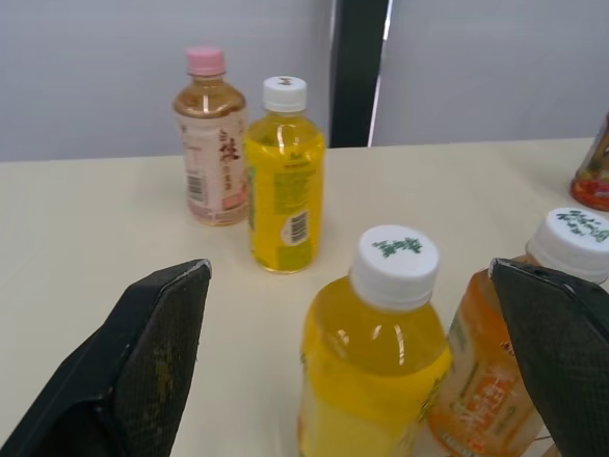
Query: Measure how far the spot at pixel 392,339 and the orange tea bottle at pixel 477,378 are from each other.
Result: around 74 millimeters
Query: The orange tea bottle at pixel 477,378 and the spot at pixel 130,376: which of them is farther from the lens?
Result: the orange tea bottle at pixel 477,378
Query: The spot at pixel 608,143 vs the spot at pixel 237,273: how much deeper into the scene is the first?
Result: around 65 millimeters
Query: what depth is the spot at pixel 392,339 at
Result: around 147 millimeters
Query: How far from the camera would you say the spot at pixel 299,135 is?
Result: around 289 millimeters
